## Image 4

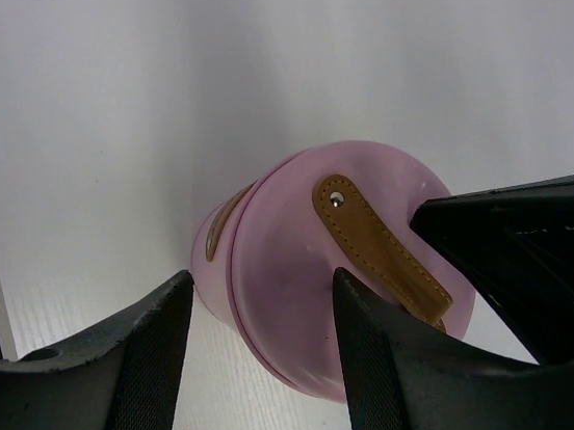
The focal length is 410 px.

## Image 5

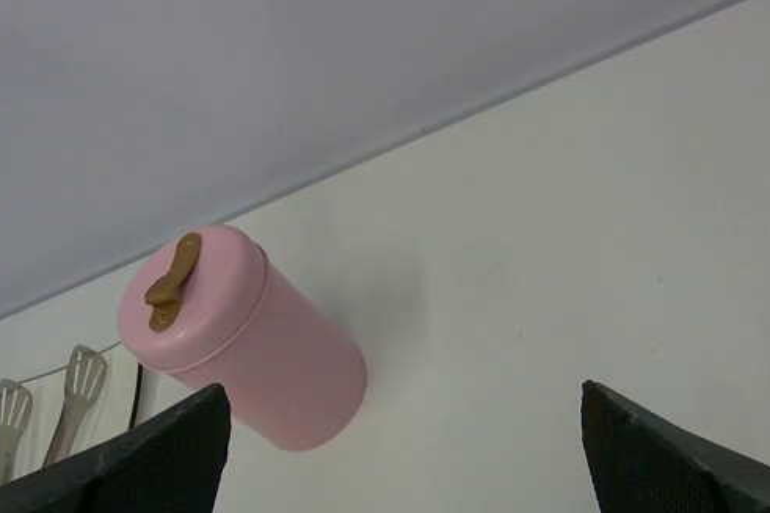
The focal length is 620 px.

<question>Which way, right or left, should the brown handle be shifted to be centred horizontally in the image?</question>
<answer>right</answer>
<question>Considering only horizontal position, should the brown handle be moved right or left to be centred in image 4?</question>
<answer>left</answer>
